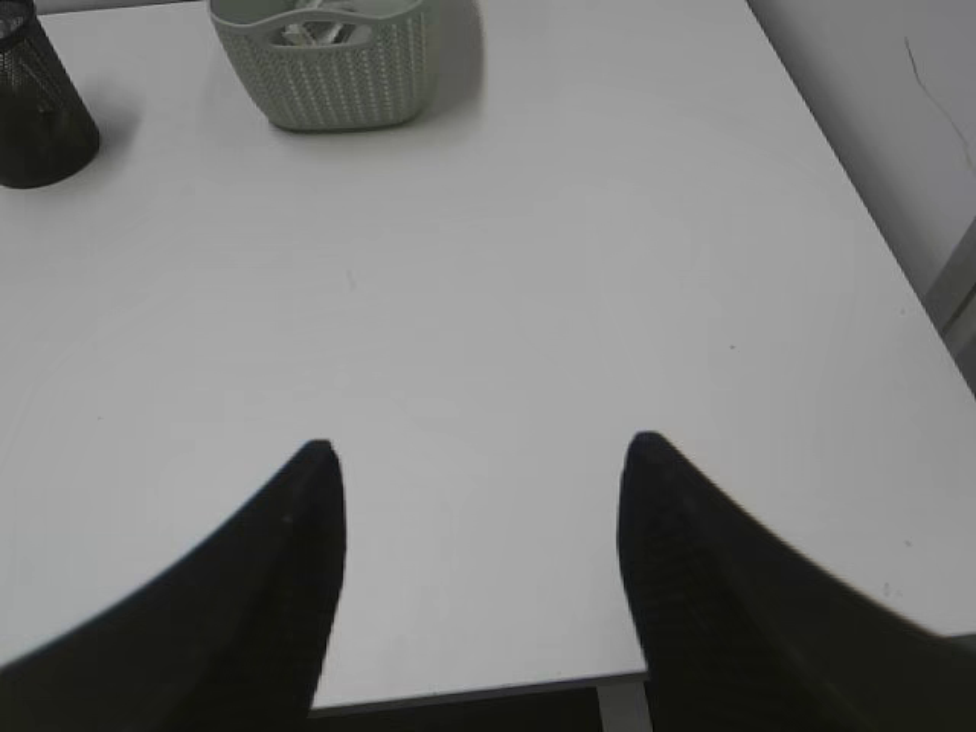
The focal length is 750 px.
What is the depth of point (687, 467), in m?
0.105
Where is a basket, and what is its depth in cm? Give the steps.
Location: (374, 80)
Endpoints: (232, 65), (436, 65)
Apparent span = 436 - 232 = 204 px
Physical span ≈ 13.3 cm
Distance = focal length · physical span / apparent span = 750 · 13.3 / 204 = 48.9 cm
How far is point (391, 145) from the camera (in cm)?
52.2
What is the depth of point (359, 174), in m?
0.505
